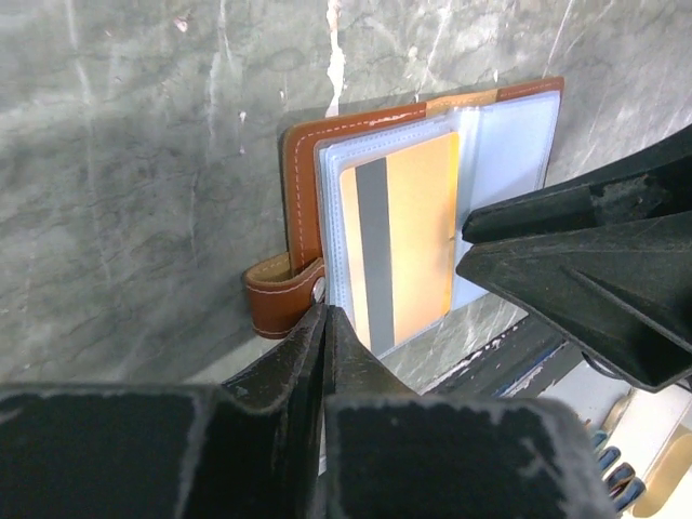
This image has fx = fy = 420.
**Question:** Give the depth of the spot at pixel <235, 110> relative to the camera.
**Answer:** ~113 millimeters

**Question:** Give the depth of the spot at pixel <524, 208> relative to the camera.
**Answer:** ~168 millimeters

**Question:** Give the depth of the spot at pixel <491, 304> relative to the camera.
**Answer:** ~257 millimeters

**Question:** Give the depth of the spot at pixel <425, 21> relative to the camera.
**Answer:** ~141 millimeters

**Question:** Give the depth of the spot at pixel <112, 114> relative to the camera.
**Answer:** ~96 millimeters

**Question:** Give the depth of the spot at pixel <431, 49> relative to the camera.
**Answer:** ~147 millimeters

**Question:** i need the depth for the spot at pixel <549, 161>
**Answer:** ~234 millimeters

